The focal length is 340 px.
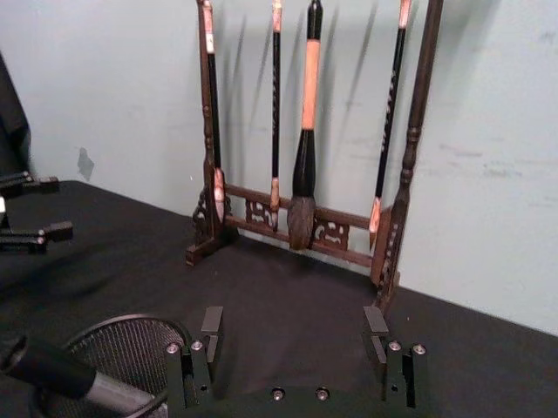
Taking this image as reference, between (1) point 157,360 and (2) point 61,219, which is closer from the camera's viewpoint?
(1) point 157,360

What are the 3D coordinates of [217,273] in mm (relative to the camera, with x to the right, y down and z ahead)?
(-78, 86, 454)

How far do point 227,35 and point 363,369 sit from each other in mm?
426

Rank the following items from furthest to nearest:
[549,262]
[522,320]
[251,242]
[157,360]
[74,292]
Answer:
[251,242]
[74,292]
[522,320]
[549,262]
[157,360]

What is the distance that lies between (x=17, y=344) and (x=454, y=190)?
0.39 meters

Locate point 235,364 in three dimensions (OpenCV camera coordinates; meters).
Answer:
(-0.038, 0.146, 0.320)

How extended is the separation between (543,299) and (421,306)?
11.8cm

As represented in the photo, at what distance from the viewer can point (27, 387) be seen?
29.5 cm

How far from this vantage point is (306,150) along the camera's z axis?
35.5cm

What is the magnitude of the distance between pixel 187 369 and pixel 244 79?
1.315 ft

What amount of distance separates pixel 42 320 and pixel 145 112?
0.37 m

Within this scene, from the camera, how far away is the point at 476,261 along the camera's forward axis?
373mm

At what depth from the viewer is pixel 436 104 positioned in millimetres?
344

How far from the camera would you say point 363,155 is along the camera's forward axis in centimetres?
40.4

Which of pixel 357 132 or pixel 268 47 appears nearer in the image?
pixel 357 132

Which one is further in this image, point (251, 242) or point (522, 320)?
point (251, 242)

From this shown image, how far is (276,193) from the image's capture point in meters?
0.40

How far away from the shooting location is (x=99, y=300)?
15.86 inches

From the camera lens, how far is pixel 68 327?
14.21 inches

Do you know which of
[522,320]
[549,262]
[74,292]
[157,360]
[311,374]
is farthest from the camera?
[74,292]

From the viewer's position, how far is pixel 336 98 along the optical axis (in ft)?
1.30

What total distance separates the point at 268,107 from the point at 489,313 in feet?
1.19

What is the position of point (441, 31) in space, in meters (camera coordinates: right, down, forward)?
(0.155, -0.167, 0.320)
